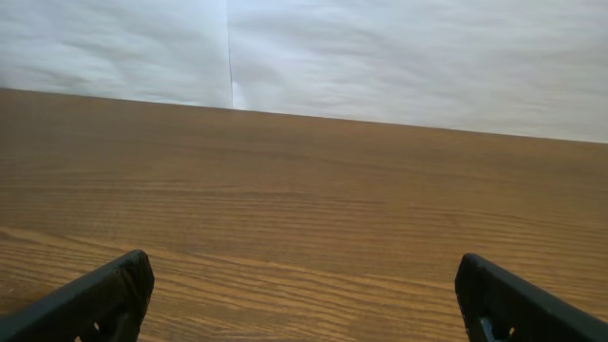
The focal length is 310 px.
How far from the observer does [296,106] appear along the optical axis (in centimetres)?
62.4

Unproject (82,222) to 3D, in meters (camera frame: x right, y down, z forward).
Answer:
(-0.251, 0.055, 0.352)

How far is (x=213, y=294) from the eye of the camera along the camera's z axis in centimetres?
28.0

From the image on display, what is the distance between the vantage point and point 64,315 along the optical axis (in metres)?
0.066

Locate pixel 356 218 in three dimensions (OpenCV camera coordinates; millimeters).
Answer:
(65, 53, 377)

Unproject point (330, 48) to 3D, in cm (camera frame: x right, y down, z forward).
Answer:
(4.9, -22.3, 55.1)

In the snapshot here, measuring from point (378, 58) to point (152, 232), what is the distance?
1.487 ft

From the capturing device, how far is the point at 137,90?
653mm

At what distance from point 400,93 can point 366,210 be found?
0.960 ft

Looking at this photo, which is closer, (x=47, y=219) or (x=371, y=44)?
(x=47, y=219)

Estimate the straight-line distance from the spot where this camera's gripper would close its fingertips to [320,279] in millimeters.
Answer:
212

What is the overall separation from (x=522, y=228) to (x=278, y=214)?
29.5 centimetres

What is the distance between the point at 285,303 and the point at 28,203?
13.49 inches

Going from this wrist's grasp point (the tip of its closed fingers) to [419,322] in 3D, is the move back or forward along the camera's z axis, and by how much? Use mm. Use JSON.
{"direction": "forward", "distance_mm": 165}

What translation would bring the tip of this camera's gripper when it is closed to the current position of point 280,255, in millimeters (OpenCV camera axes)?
(-23, 53, 223)

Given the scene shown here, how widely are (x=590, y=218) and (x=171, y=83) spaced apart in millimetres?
720

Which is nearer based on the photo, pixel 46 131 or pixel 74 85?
pixel 46 131

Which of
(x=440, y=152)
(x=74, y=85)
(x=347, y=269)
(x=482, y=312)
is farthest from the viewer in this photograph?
(x=74, y=85)

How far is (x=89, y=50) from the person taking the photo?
2.020 ft

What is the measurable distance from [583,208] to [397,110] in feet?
1.038

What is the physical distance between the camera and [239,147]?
510mm

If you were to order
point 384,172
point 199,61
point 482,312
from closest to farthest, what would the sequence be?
point 482,312 → point 384,172 → point 199,61

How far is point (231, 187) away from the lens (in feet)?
1.373

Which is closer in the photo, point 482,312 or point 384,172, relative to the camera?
point 482,312

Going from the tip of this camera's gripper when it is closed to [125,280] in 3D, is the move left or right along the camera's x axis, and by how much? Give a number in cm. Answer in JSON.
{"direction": "left", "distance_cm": 4.9}

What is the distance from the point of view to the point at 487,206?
0.405 m

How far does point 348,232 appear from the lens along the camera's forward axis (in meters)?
0.355
